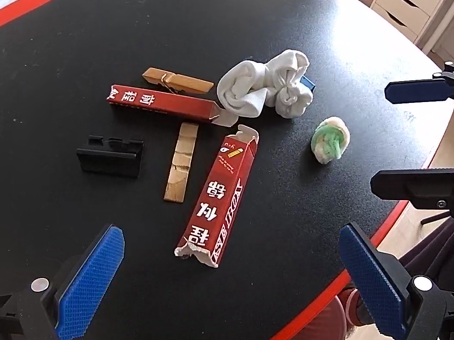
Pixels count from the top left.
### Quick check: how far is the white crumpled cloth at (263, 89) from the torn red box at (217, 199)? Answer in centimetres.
Estimated: 8.3 centimetres.

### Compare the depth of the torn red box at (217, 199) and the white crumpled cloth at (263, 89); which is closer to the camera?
the torn red box

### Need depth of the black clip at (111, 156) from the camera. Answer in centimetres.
About 14.9 centimetres from the camera.

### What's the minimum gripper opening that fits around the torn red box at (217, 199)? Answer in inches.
Around 0.9 inches across.

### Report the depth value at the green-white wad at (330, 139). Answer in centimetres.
Its depth is about 18.1 centimetres.

